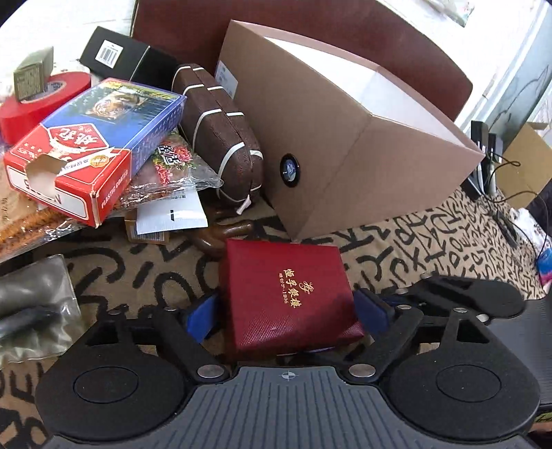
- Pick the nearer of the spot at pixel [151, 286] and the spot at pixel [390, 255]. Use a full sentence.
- Weighing the spot at pixel [151, 286] against the spot at pixel [390, 255] for camera distance, the nearer is the spot at pixel [151, 286].
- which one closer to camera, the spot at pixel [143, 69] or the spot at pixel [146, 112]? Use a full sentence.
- From the camera's viewpoint, the closer of the spot at pixel [143, 69] and the spot at pixel [146, 112] is the spot at pixel [146, 112].
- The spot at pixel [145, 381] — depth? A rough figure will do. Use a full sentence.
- The spot at pixel [145, 381] has a depth from the camera of 5 cm.
